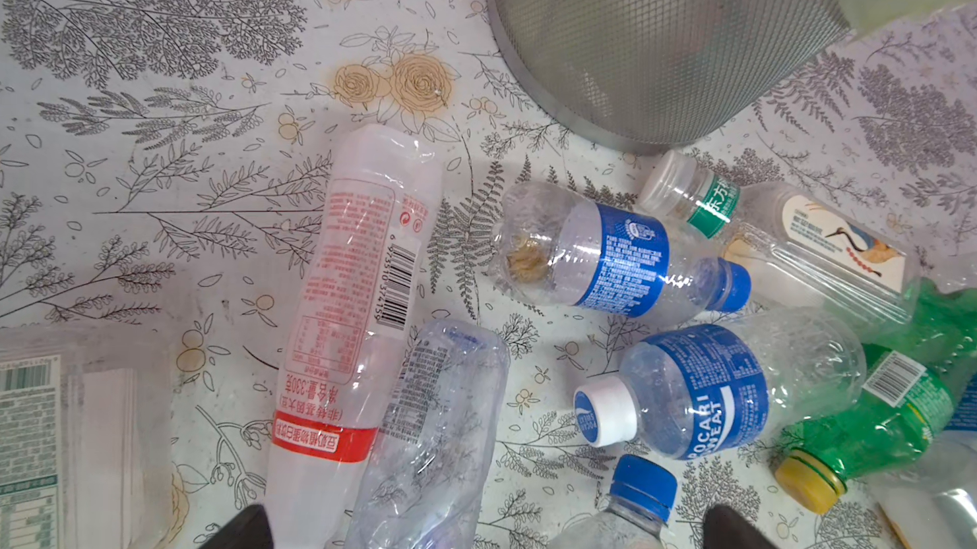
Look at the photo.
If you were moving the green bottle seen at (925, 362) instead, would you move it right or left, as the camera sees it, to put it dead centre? left
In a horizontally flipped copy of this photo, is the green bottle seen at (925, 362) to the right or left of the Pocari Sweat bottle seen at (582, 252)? left
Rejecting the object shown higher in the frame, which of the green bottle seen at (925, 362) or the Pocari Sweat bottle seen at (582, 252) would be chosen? the green bottle
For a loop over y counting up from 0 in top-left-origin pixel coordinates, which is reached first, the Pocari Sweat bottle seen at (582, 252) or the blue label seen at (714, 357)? the Pocari Sweat bottle
